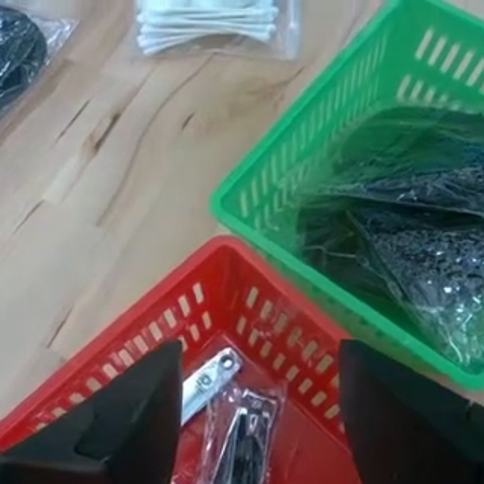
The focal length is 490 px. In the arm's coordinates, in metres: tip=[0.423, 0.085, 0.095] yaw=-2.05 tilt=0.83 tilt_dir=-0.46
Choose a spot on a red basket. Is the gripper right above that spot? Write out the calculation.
Red basket: at (222, 303)
Where the gripper would land: (255, 432)
Gap right in the picture ~ -0.012 m
Gap up in the picture ~ 0.047 m
Picture right, in the arm's axes = (cos(yaw), sin(yaw)) = (cos(-2.05), sin(-2.05)) = (-0.461, -0.887)
Picture up, in the arm's axes = (-sin(yaw), cos(yaw)) = (0.887, -0.461)
Move = gap right * picture right + gap up * picture up = -0.012 * (-0.461, -0.887) + 0.047 * (0.887, -0.461) = (0.047, -0.011) m
Goal = tip + move = (0.423, 0.085) + (0.047, -0.011) = (0.470, 0.074) m
Length of the move = sqrt(0.047**2 + (-0.011)**2) = 0.048 m
Lined up (within 0.02 m)? 0.048 >= 0.02, so no
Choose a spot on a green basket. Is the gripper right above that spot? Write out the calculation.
Green basket: at (428, 58)
Where the gripper would land: (255, 432)
Gap right in the picture ~ 0.089 m
Gap up in the picture ~ 0.169 m
Picture right, in the arm's axes = (cos(yaw), sin(yaw)) = (cos(-2.05), sin(-2.05)) = (-0.461, -0.887)
Picture up, in the arm's axes = (-sin(yaw), cos(yaw)) = (0.887, -0.461)
Move = gap right * picture right + gap up * picture up = 0.089 * (-0.461, -0.887) + 0.169 * (0.887, -0.461) = (0.109, -0.157) m
Goal = tip + move = (0.423, 0.085) + (0.109, -0.157) = (0.532, -0.072) m
Length of the move = sqrt(0.109**2 + (-0.157)**2) = 0.191 m
Lined up (within 0.02 m)? 0.191 >= 0.02, so no
